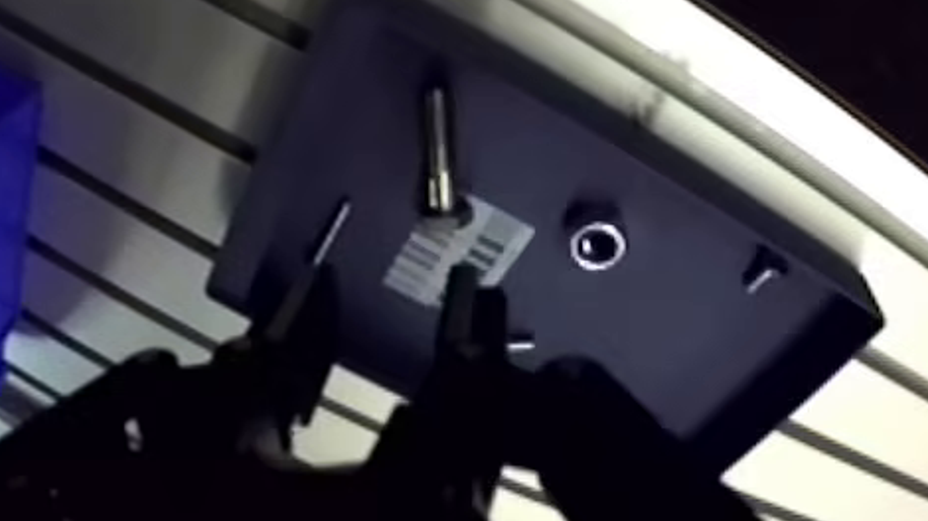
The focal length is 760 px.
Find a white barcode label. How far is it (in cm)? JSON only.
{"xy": [486, 243], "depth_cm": 26.5}
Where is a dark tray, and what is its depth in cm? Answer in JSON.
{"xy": [721, 352], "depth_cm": 28.6}
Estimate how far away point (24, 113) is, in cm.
23.8
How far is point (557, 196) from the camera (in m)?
0.25
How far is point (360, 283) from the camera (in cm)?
27.7
